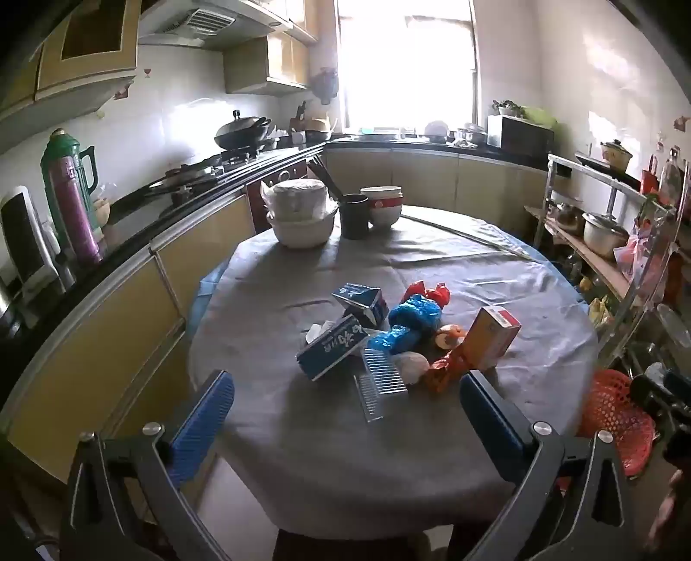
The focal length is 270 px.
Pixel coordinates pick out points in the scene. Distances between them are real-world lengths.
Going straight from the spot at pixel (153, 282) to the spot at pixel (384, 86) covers 2.228 m.
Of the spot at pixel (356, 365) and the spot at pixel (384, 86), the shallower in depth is the spot at pixel (356, 365).
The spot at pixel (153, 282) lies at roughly 0.495 m from the camera.
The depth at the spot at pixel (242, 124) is 1.033 m.
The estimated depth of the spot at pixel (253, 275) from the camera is 0.568 m.
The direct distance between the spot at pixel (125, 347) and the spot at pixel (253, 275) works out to 0.346 m.
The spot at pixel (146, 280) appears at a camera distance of 0.473 m.
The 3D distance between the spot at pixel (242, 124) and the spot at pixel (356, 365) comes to 1.270 m.
